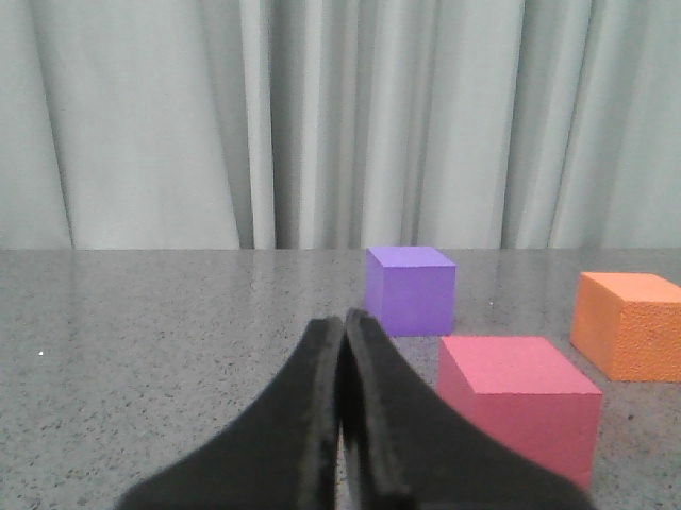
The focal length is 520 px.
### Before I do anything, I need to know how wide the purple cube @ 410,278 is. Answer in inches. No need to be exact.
3

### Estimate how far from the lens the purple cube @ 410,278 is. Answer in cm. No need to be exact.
42

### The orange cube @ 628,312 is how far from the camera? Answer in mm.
357

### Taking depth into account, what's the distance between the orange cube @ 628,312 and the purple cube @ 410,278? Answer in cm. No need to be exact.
15

